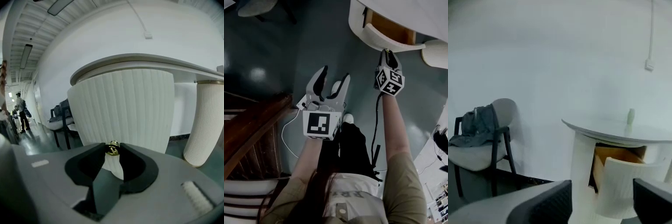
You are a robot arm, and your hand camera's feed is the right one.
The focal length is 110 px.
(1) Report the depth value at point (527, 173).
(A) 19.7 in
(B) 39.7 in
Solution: (B) 39.7 in
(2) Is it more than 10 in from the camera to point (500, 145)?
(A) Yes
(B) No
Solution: (A) Yes
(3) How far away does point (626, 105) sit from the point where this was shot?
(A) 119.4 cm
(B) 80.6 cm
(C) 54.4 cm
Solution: (B) 80.6 cm
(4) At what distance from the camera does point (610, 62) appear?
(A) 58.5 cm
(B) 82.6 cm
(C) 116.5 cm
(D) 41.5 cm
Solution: (B) 82.6 cm
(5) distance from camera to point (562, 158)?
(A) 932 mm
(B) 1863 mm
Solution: (A) 932 mm
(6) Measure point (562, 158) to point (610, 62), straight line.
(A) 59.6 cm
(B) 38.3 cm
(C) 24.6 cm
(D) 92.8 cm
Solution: (D) 92.8 cm
